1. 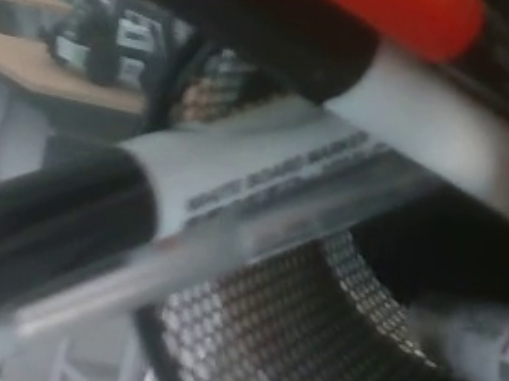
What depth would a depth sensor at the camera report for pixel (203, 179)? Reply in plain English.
Depth: 12.6 cm.
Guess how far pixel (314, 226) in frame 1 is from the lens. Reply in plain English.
Approximately 14.0 cm.
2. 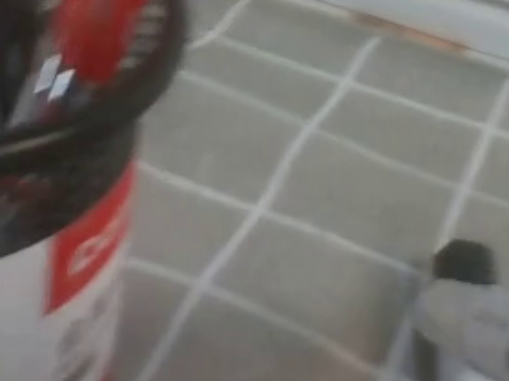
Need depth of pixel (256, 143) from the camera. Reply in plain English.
Close to 31.8 cm.
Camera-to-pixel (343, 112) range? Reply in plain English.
Maybe 33.8 cm.
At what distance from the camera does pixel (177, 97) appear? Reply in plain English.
I'd say 33.0 cm.
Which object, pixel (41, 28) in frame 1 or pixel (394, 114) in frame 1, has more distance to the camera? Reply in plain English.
Looks like pixel (41, 28) in frame 1.
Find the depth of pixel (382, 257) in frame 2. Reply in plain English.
Somewhere near 28.7 cm.
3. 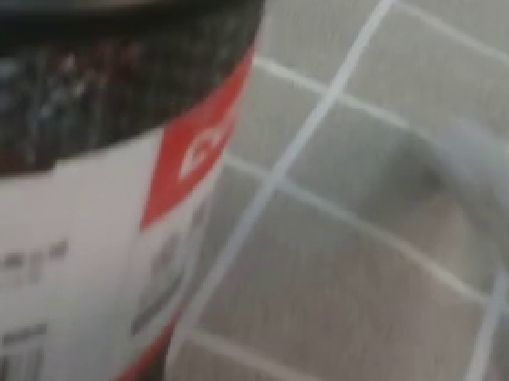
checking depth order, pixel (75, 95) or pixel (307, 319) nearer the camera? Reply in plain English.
Should be pixel (75, 95).
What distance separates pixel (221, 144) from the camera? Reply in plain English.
Maybe 12.6 cm.
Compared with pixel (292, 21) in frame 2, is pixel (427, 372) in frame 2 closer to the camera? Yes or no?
yes
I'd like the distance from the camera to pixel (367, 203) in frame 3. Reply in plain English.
Roughly 21.8 cm.
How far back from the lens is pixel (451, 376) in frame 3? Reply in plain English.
Maybe 19.2 cm.
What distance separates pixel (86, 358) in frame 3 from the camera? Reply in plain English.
Roughly 12.8 cm.
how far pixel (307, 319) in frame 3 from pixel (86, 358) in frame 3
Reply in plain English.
About 7.1 cm apart.
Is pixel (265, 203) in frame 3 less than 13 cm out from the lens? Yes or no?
no
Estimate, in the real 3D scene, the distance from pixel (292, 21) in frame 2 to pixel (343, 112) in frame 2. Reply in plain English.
roughly 5.6 cm
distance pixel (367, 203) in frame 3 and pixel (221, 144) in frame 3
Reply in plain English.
~9.7 cm
